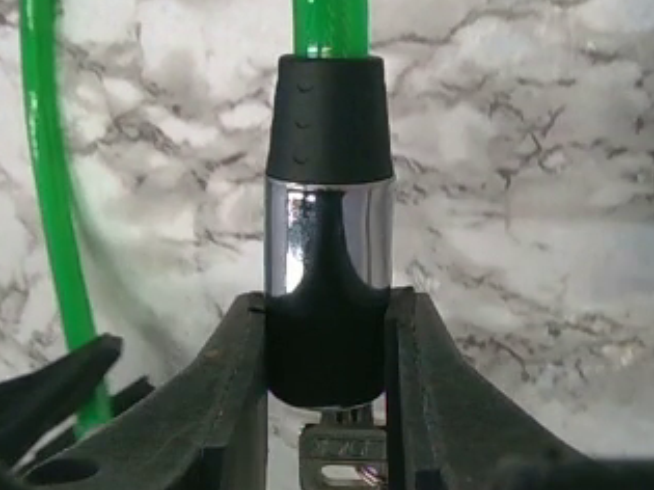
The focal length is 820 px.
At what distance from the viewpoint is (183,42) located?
29.1 cm

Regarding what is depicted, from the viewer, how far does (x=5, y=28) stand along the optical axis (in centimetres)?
36.2

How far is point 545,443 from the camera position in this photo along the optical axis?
81 millimetres

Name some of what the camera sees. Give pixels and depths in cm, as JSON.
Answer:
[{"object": "key", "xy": [341, 466], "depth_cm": 15.7}, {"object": "lock barrel", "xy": [331, 241], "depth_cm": 12.5}]

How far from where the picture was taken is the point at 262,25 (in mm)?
266

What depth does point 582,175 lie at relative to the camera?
205 millimetres

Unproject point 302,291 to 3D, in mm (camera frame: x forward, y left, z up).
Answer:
(129, 4, -7)

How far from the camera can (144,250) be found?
0.326 meters

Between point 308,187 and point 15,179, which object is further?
point 15,179

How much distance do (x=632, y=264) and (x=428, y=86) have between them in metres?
0.075

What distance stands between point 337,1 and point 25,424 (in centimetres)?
18.4

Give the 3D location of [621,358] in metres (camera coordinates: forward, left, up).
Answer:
(0.207, -0.076, -0.029)

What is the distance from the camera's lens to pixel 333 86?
0.123m

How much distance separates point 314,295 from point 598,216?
105mm

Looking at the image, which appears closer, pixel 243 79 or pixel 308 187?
pixel 308 187

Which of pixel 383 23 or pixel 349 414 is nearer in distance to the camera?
pixel 349 414

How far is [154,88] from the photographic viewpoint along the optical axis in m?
0.306

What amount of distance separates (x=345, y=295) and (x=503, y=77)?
11.0cm
